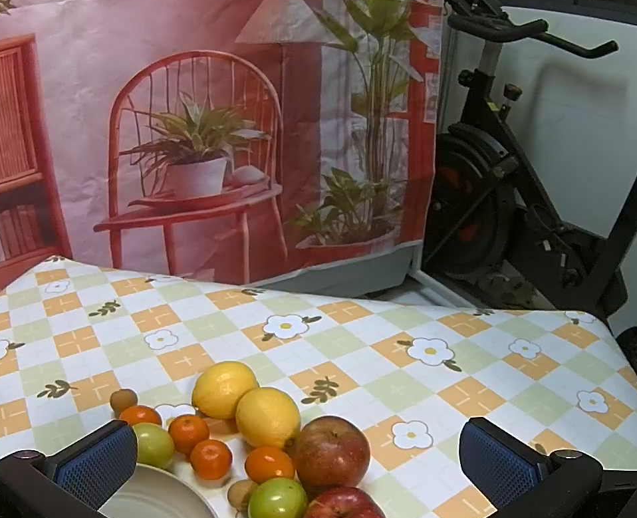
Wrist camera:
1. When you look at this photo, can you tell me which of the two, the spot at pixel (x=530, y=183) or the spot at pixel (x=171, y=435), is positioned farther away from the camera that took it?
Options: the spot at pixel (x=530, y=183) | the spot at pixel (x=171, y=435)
the spot at pixel (x=530, y=183)
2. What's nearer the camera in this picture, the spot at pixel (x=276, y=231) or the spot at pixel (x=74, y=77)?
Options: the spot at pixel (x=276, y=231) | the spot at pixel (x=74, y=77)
the spot at pixel (x=74, y=77)
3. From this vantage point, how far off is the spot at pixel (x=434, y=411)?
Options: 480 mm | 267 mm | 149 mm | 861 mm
480 mm
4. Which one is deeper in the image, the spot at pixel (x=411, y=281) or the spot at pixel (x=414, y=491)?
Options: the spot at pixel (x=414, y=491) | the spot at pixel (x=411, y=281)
the spot at pixel (x=411, y=281)
